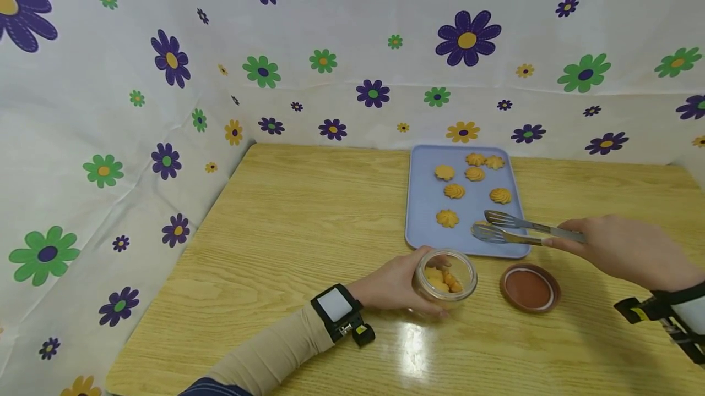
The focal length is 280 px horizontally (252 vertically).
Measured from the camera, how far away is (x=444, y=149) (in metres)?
0.67

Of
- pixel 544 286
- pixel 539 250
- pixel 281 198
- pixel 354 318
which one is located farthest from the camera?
pixel 281 198

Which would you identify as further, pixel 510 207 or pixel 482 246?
pixel 510 207

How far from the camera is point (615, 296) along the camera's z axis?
1.448 feet

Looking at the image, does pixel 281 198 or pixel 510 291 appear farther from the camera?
pixel 281 198

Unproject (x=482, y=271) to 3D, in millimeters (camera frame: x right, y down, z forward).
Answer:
(205, 143, 486)

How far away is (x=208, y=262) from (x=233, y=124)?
0.37 meters

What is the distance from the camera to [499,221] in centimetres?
54.1

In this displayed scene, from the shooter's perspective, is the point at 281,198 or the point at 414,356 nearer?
the point at 414,356

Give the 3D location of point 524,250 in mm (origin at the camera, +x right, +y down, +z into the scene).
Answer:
(282, 103, 493)

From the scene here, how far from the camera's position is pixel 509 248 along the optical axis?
49.6 centimetres

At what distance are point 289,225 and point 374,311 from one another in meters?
0.25

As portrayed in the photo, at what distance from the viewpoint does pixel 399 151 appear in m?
0.69

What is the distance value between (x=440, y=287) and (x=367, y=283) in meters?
0.12

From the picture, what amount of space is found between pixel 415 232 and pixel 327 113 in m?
0.36

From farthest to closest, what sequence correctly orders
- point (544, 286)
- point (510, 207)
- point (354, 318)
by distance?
point (510, 207) → point (544, 286) → point (354, 318)

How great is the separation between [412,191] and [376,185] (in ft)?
0.28

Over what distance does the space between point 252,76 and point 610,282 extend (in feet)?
2.50

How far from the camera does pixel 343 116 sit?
65.0 centimetres

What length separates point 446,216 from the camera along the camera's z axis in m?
0.54

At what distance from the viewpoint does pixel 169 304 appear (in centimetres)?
48.9

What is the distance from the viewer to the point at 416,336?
1.400 feet

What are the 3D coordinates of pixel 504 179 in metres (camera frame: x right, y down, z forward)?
(0.298, -0.043, 0.599)
